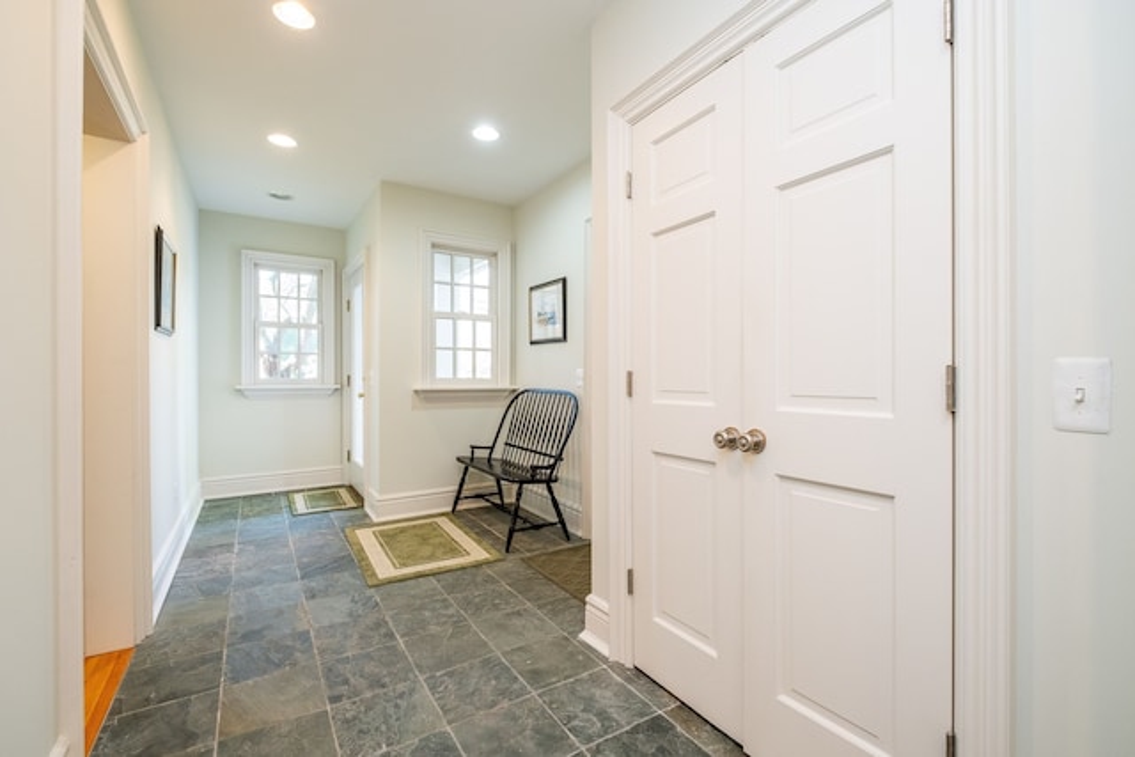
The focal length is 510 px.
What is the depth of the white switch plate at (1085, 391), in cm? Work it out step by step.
Edge pixels: (1082, 357), (1083, 433)
Actual size ≈ 13.1 cm
Size in the image = √((1083 − 1082)² + (433 − 357)²) = 76 px
Depth = focal length × actual size / size in the image = 510 × 13.1 / 76 = 87.9 cm
